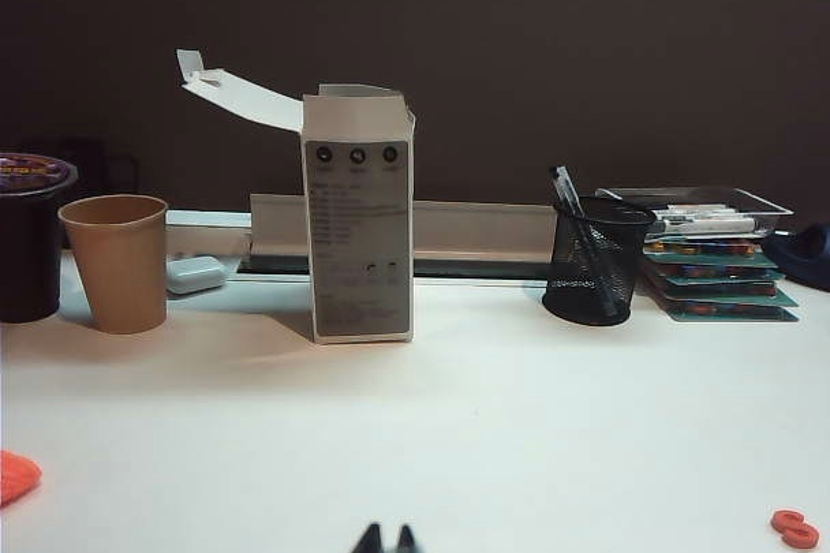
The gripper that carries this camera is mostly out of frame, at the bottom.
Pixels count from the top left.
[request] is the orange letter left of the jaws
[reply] no
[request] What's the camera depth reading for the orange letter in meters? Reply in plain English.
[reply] In camera coordinates, the orange letter has a depth of 0.340 metres.
